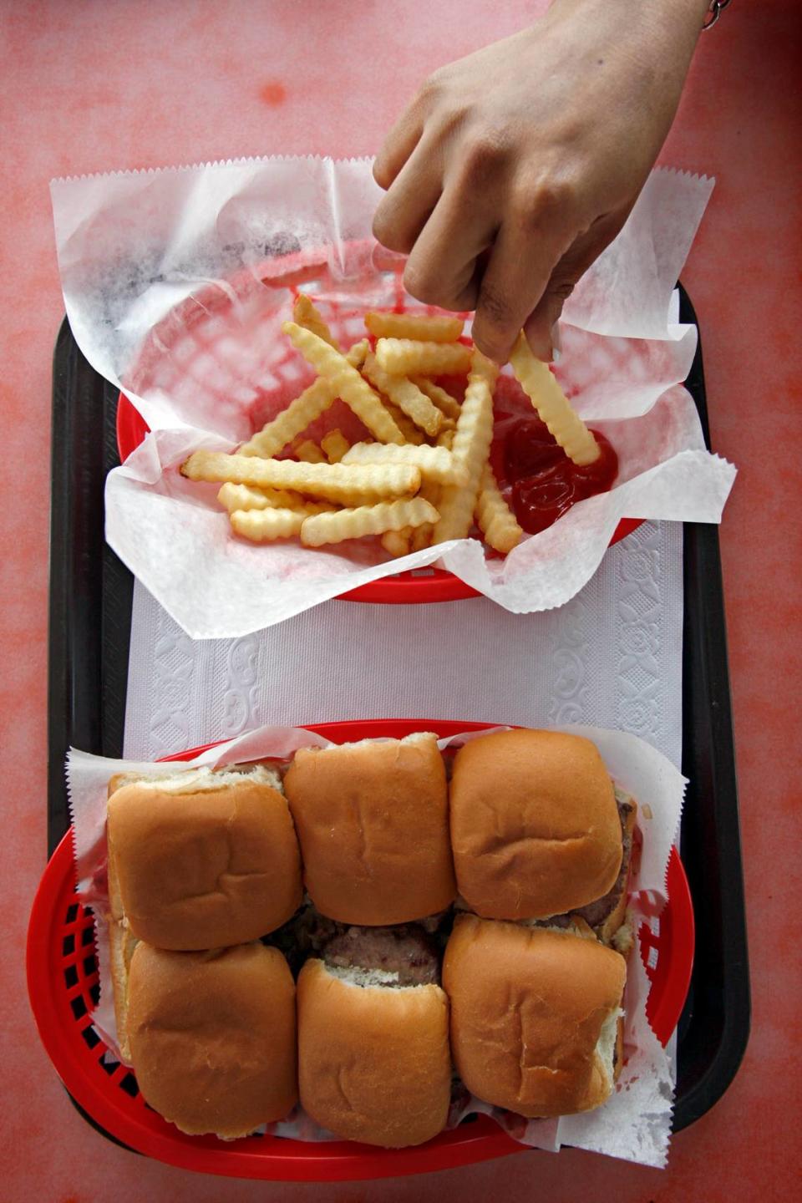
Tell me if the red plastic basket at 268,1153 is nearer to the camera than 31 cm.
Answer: no
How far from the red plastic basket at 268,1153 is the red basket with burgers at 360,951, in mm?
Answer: approx. 87 mm
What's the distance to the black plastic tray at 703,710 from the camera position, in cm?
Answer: approx. 62.8 cm
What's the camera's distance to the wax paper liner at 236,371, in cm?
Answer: approx. 63.7 cm
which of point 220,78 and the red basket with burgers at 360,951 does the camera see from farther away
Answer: point 220,78
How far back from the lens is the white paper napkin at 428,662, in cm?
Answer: approx. 62.1 cm
